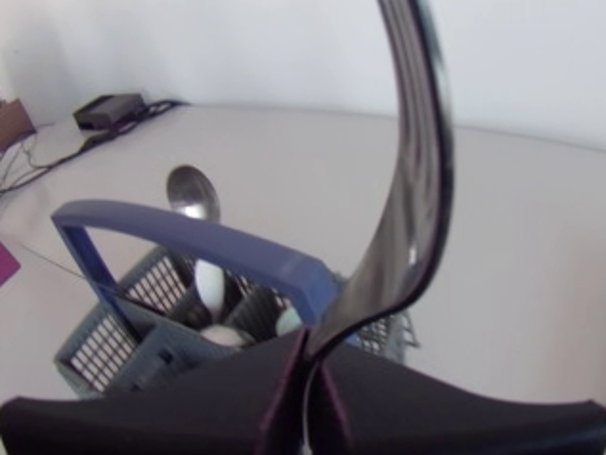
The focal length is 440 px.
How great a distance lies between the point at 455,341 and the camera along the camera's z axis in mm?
355

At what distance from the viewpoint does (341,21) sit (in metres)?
0.67

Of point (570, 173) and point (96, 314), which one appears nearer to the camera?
point (96, 314)

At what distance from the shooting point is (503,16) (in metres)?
0.50

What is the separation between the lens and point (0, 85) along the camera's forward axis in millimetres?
1991

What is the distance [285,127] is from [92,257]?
54.2 centimetres

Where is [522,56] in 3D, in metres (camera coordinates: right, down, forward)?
(0.309, -0.242, 0.524)

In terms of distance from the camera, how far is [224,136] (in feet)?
2.67

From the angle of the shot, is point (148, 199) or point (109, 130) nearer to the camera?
point (148, 199)

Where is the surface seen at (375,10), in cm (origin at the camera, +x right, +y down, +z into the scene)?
(11.3, -34.1, 61.7)

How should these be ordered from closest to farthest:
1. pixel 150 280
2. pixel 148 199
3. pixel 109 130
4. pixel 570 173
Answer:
pixel 150 280 < pixel 570 173 < pixel 148 199 < pixel 109 130

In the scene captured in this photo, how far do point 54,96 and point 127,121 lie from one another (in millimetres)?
838

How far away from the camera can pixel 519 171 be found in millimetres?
521

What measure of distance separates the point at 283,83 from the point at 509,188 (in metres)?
0.50

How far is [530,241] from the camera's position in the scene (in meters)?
0.42

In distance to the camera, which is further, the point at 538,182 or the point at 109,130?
the point at 109,130

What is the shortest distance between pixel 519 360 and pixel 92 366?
0.36 m

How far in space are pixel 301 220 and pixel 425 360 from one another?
25.7 cm

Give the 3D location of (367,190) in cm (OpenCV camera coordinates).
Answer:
(8.5, -4.9, 56.5)

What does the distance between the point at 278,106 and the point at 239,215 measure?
372 millimetres

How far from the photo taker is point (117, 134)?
1005 millimetres

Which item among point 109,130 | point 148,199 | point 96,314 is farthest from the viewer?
point 109,130

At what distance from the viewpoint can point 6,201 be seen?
0.91m
